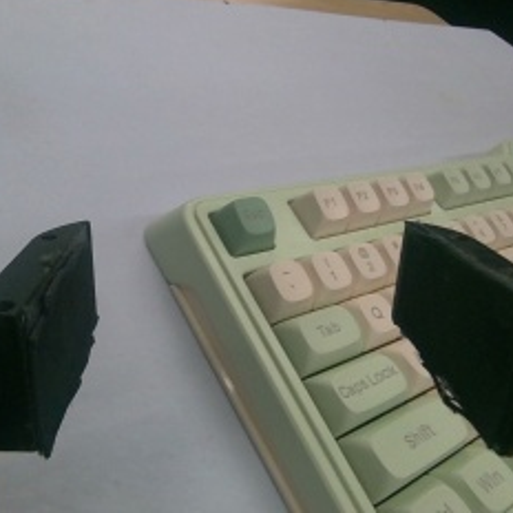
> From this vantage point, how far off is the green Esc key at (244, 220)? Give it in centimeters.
16.4 cm
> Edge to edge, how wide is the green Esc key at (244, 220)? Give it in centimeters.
1.9 cm
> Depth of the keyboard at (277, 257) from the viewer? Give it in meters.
0.171 m
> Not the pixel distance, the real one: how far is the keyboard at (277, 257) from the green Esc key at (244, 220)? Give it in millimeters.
19 mm
